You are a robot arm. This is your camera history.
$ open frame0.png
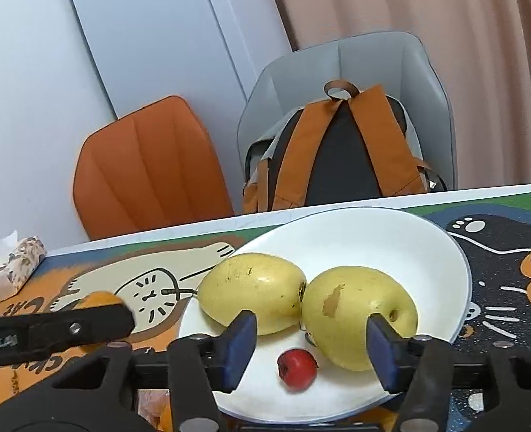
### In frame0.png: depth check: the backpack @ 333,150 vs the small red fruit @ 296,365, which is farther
That's the backpack.

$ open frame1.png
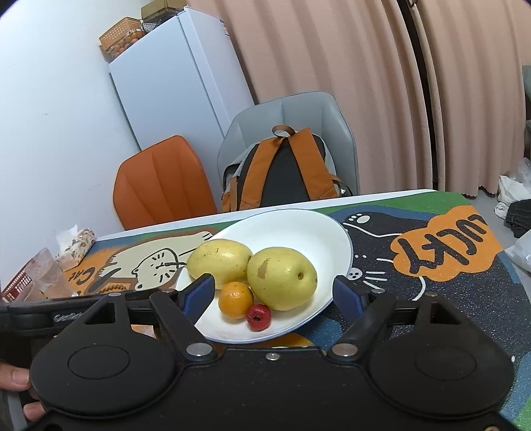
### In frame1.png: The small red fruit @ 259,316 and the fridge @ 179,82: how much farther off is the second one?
I'd say 0.695m.

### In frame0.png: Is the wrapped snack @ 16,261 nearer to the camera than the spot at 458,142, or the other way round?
It's the wrapped snack @ 16,261.

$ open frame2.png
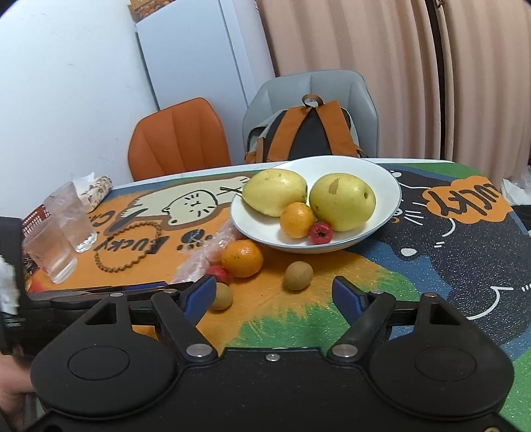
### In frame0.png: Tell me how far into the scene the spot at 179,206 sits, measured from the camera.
Depth: 1.110m.

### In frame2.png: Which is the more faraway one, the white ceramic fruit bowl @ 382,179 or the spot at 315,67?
The spot at 315,67 is further away.

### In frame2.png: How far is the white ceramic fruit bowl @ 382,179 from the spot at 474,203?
Just about 0.147m.

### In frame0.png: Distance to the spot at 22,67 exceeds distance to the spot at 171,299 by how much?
I'd say 0.510m.

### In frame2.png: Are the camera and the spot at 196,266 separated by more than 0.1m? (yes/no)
yes

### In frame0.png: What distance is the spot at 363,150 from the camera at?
Close to 0.617m.

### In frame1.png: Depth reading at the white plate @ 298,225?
Estimated at 0.321m.

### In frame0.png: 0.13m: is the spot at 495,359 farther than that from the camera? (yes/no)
no

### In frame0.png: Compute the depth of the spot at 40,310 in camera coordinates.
Maybe 0.474m.

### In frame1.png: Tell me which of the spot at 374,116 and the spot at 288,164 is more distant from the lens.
Probably the spot at 374,116.

